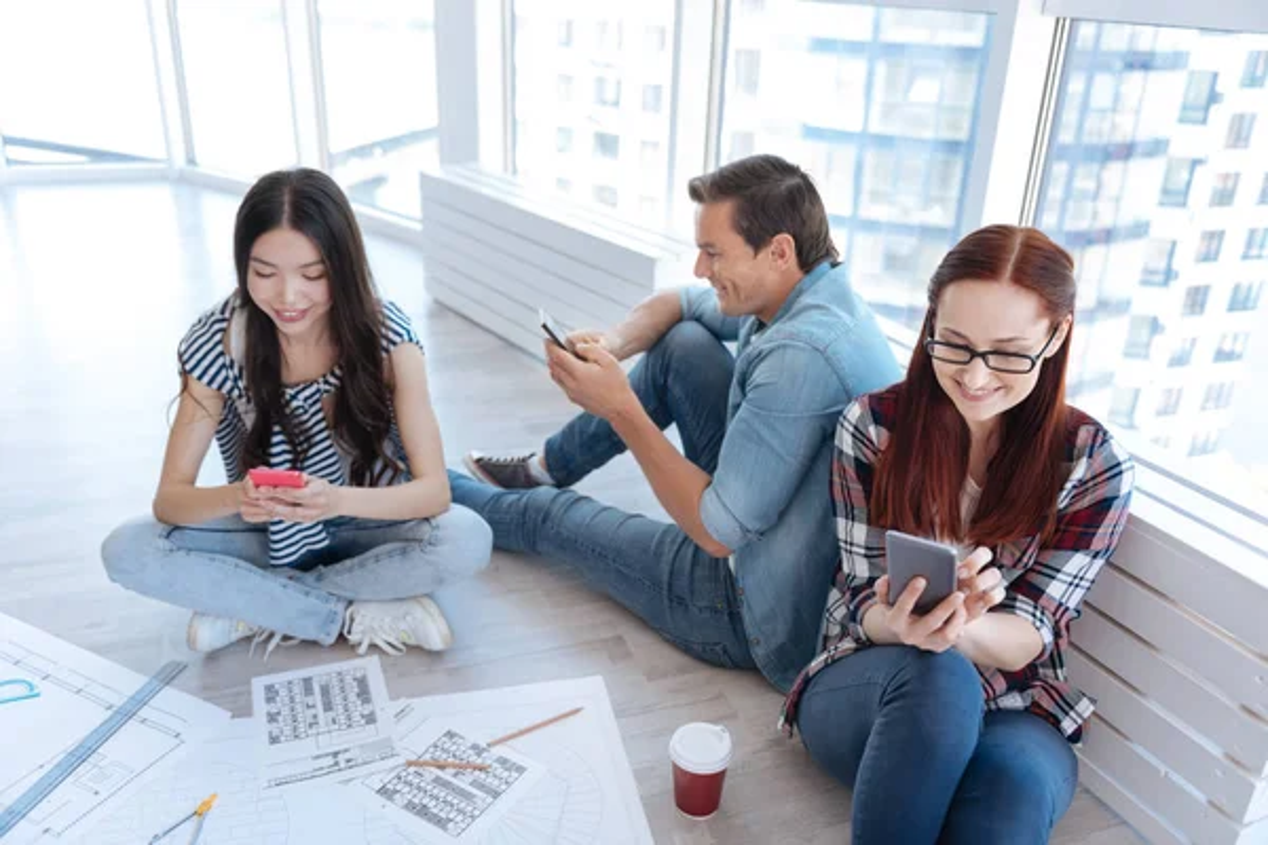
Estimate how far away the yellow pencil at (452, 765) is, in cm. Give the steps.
Opposite edges: (406, 762), (489, 768)
True size across the view ≈ 11.8 cm
Size in the image = √((489 - 406)² + (768 - 762)²) = 83 px
Focal length ≈ 1020 px
Depth = focal length × true size / size in the image = 1020 × 11.8 / 83 = 145.0 cm
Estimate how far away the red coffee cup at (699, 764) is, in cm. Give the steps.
Opposite edges: (699, 721), (699, 819)
True size across the view ≈ 13.1 cm
Size in the image = 819 - 721 = 98 px
Depth = focal length × true size / size in the image = 1020 × 13.1 / 98 = 136.3 cm
